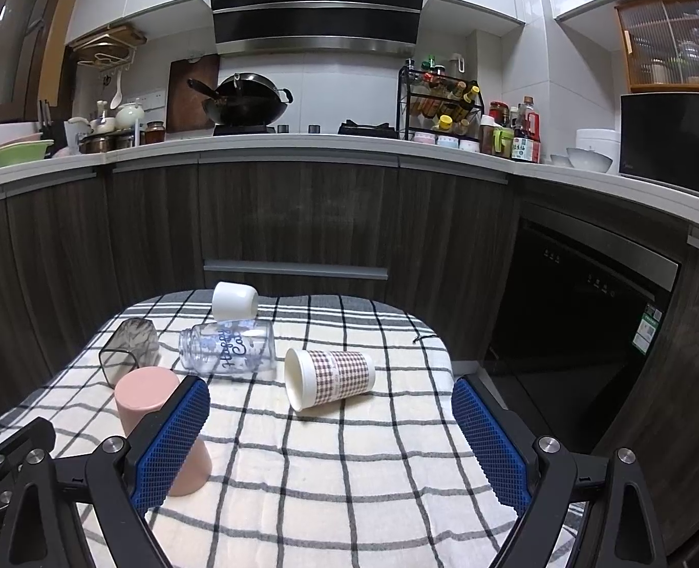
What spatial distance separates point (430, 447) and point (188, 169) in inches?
36.95

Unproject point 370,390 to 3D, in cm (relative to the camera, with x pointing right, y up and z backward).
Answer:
(2.8, -13.5, -38.6)

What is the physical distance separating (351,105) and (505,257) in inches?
36.94

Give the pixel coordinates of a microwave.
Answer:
(672,141)

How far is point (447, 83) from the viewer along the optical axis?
1045 millimetres

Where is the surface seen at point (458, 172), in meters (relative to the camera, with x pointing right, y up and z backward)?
(0.326, 0.330, -0.863)

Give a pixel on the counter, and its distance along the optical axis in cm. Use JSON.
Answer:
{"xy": [325, 145], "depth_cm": 80.7}

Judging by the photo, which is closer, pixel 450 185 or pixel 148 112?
pixel 450 185

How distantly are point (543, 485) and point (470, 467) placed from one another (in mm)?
272

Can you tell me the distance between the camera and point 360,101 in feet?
4.175

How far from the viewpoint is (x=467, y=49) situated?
1130 millimetres

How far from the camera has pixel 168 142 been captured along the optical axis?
0.766 meters

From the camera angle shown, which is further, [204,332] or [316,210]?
[316,210]

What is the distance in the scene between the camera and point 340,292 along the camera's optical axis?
99.8 centimetres

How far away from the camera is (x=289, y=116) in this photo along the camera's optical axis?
1286mm

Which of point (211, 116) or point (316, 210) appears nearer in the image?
point (316, 210)

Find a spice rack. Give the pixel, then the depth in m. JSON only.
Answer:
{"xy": [440, 102], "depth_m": 1.133}

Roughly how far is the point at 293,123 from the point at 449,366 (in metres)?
1.276

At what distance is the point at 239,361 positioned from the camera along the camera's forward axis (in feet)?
1.183

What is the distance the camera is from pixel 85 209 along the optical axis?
727 millimetres

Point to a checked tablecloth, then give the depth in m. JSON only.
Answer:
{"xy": [325, 491], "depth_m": 0.243}

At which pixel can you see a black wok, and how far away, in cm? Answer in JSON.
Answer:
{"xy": [249, 105], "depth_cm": 93.6}
